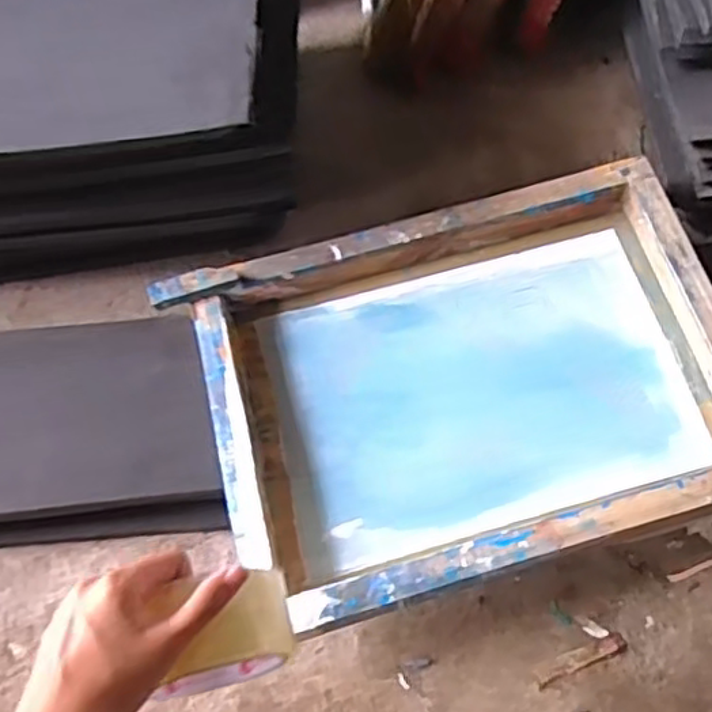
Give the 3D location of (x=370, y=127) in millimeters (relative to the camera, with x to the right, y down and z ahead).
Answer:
(22, -274, 978)

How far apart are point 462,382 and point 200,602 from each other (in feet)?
1.149

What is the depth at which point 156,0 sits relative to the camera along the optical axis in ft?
2.396

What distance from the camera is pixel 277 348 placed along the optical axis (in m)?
0.744

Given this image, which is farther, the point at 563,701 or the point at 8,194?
the point at 8,194

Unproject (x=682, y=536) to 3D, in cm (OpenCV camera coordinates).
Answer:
(29.1, 16.0, 64.7)

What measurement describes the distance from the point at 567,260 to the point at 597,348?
0.101m

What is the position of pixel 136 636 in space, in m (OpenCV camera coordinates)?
(-0.108, 0.141, 0.395)

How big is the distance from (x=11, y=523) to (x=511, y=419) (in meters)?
0.462

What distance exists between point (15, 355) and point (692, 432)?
0.642 meters

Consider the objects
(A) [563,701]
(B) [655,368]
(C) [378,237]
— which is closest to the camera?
(A) [563,701]

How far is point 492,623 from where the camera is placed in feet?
2.099

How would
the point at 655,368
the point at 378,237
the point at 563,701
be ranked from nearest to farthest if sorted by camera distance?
the point at 563,701 → the point at 655,368 → the point at 378,237

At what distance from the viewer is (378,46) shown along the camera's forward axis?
971mm

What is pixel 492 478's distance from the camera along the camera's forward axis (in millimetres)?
655

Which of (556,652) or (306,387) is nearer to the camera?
(556,652)

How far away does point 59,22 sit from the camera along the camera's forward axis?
2.465 ft

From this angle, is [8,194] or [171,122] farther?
[8,194]

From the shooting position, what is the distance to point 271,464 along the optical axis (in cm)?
68.1

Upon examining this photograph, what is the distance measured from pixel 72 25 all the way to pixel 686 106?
1.854 ft

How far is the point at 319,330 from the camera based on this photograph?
2.439ft

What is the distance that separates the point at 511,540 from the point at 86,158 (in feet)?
1.521

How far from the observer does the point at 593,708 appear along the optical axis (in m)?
0.588
